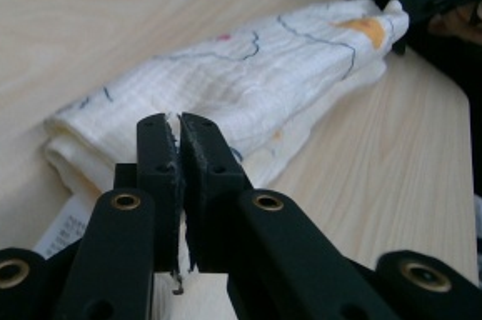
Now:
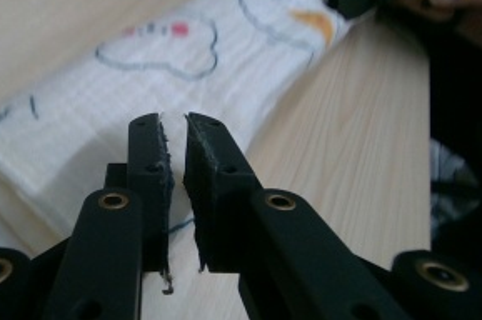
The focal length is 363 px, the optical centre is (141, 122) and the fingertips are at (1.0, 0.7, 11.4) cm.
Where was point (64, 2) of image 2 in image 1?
[133, 30]
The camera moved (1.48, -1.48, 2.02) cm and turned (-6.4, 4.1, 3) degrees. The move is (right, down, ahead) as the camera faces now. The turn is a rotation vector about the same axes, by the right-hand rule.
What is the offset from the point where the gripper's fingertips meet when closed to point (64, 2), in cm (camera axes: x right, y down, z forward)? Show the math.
Match in image 1: (133, 30)
Lens distortion: small
Without the rotation = (133, 30) rotated by (6.4, -4.1, -3) degrees = (100, -14)
Disparity in x = 100 - 64 = 36 px
Pixels from centre = 100 - 141 = -41 px
Depth = (focal length * move right - pixels from centre * move ahead) / disparity = (363 * 1.48 - (-41) * 2.02) / 36 = (537.24 - (-82.82)) / 36 = 620.06 / 36 = 17.2 cm
Right of the camera = (x - centre x) * depth / focal length = (64 - 141) * 17.2 / 363 = -3.6 cm
Down from the camera = (y - centre y) * depth / focal length = (2 - 122) * 17.2 / 363 = -5.7 cm
From the fingertips = (right, down, depth) - fingertips = (-3.6, -5.7, 17.2) - (1.0, 0.7, 11.4) = (-4.6, -6.4, 5.8) cm
Between the fingers? no
